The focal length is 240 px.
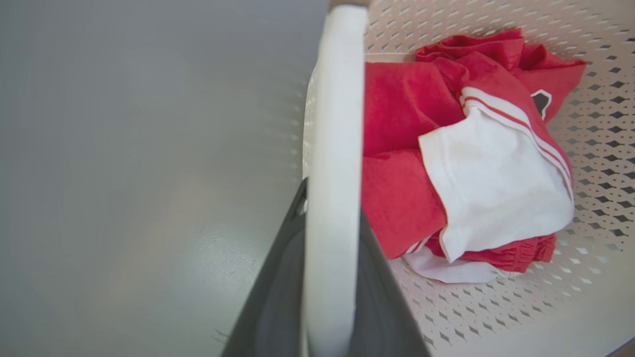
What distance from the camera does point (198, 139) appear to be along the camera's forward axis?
179 mm

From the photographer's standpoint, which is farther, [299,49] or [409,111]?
[299,49]

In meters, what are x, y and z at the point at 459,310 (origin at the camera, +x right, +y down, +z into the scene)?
(0.103, 0.101, 0.170)

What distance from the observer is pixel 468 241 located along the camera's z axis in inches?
6.64

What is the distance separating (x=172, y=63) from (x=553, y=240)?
1.024ft

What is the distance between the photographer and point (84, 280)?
6.80 inches

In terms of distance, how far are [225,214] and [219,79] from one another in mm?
104

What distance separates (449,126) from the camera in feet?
0.47

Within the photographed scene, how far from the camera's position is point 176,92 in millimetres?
170

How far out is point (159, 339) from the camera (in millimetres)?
199

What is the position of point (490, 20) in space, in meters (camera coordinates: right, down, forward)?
(0.116, -0.100, 0.155)

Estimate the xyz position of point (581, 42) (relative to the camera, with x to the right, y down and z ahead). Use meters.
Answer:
(0.201, -0.098, 0.169)

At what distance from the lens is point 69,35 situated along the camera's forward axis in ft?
0.47

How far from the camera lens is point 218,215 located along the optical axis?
19.4 centimetres

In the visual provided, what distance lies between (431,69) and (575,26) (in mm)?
114

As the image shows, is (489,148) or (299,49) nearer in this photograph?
(489,148)

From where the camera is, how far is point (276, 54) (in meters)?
0.18

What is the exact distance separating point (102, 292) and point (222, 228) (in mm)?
101

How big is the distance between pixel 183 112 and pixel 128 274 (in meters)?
0.13

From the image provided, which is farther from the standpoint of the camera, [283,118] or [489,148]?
[283,118]

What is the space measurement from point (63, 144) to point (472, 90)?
26.8 cm
